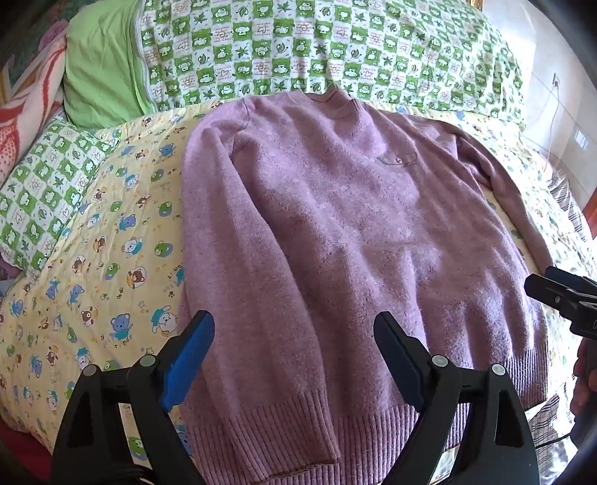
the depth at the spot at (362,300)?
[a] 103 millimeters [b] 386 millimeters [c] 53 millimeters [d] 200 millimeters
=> d
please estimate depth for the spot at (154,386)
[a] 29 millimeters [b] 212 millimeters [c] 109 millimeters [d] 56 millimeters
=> d
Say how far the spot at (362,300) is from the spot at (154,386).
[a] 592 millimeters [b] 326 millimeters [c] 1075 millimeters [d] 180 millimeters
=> d
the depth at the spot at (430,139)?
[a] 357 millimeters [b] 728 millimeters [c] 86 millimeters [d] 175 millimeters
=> a
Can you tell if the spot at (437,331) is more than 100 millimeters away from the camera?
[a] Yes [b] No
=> a
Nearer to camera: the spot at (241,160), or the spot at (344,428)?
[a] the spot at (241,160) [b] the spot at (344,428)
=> b
